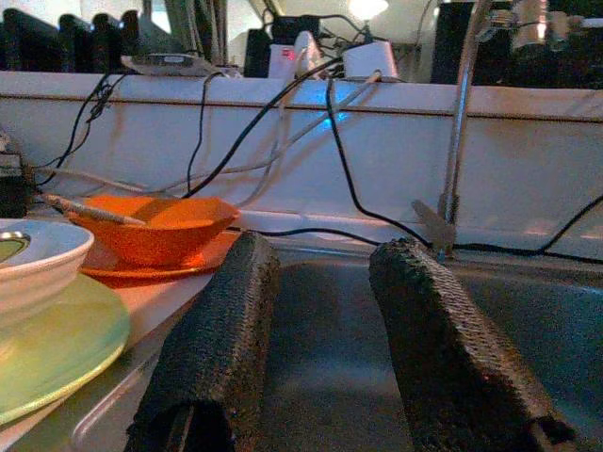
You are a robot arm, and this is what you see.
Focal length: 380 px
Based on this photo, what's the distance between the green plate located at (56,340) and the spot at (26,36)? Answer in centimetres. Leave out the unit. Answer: 65.9
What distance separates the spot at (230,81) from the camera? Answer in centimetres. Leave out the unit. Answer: 55.0
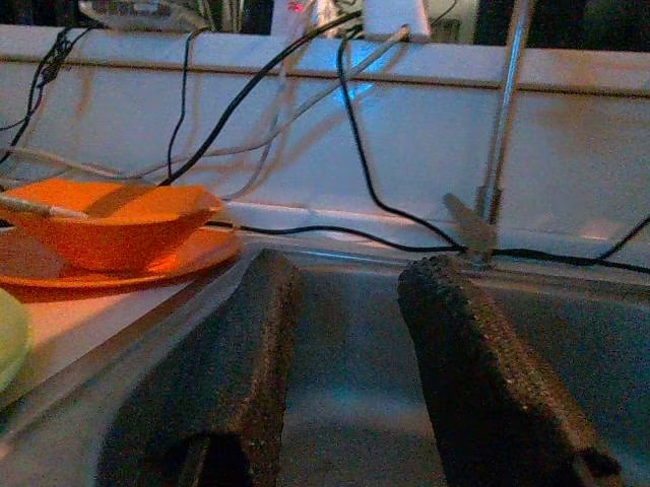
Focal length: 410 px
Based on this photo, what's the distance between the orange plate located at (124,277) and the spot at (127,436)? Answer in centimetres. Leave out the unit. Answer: 17.1
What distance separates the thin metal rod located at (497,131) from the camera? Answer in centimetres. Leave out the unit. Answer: 41.5
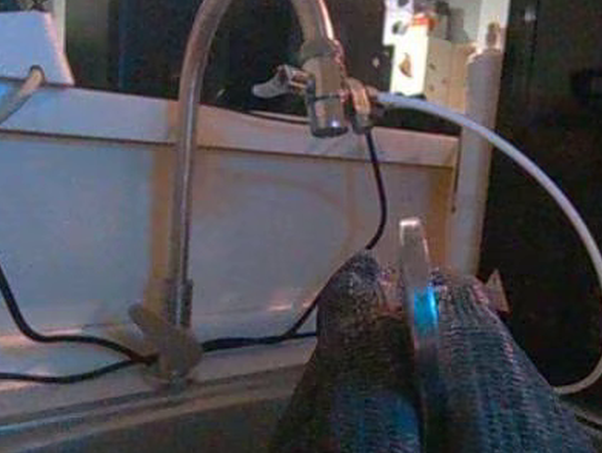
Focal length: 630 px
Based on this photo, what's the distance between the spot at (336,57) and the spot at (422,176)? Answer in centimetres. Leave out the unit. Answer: 38.0
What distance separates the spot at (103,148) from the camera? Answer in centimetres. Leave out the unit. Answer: 50.7
